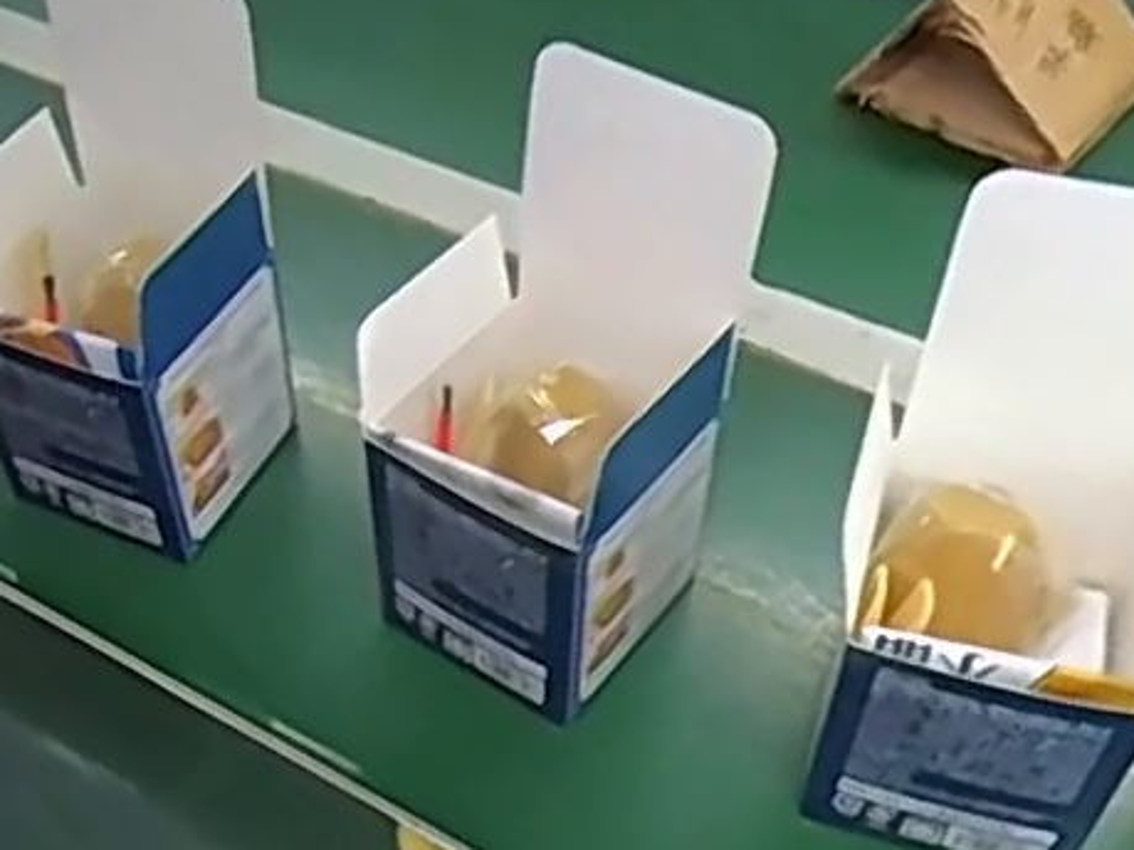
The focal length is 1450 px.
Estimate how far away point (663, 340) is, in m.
0.41
